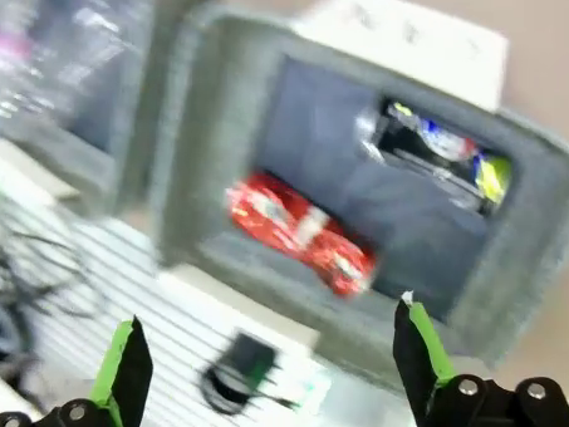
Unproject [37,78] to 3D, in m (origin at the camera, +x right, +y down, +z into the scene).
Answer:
(-0.278, -0.154, 0.447)

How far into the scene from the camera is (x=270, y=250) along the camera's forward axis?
41.0 cm

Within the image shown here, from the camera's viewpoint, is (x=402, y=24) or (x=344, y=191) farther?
(x=344, y=191)

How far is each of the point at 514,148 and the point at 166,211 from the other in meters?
0.282

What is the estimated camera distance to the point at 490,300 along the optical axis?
1.169 ft

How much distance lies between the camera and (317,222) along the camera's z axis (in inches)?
15.07

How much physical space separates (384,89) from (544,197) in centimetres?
15.5

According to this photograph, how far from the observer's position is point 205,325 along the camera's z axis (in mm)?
468

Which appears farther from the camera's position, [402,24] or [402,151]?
[402,151]

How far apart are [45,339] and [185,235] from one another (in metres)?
0.336

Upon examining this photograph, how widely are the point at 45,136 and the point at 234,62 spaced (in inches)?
9.82

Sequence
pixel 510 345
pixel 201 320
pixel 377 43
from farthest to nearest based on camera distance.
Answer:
1. pixel 201 320
2. pixel 510 345
3. pixel 377 43

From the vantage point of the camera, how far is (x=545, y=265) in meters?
0.317

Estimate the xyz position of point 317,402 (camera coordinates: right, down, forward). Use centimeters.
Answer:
(3.5, 19.3, 43.9)

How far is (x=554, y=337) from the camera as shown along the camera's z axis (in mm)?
347

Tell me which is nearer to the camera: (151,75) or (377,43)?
(377,43)

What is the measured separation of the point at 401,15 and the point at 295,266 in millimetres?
230

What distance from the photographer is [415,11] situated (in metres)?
0.297

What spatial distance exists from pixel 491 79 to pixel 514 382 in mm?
276

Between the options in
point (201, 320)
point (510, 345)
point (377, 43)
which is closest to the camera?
point (377, 43)

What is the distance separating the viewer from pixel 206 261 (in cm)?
43.0

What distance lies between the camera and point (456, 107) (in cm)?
33.0

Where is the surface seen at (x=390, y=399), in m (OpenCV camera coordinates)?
(0.104, 0.180, 0.409)
